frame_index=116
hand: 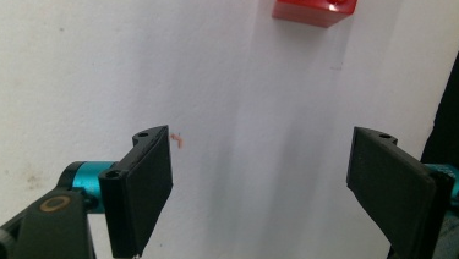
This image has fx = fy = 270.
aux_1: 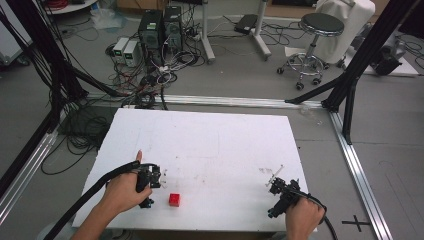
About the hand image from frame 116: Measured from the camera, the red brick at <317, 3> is 10.8 cm away.
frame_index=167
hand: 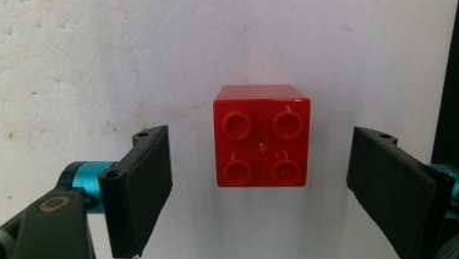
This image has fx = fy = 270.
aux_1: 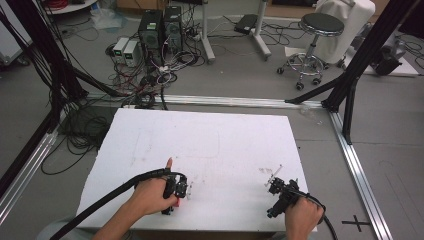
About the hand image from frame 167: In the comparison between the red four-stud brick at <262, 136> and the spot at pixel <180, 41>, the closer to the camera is the red four-stud brick at <262, 136>.
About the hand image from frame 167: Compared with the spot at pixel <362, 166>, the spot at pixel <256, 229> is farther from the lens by 4.9 cm.
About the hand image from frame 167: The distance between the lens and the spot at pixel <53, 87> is 13.0 cm.
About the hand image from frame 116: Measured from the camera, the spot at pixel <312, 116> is 15.4 cm away.
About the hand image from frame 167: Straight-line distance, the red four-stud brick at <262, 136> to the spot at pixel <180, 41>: 6.2 cm.
